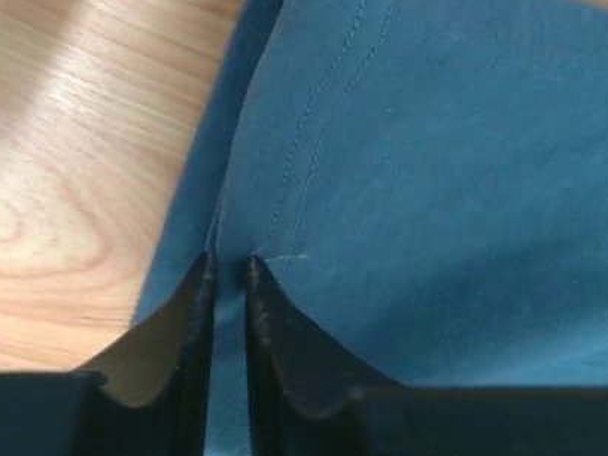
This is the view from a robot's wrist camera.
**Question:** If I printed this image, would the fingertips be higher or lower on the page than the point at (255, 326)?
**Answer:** Higher

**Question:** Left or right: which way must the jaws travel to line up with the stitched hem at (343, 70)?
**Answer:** Right

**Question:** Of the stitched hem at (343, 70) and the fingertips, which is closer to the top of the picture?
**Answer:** The stitched hem at (343, 70)

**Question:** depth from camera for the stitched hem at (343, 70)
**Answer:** About 5.4in

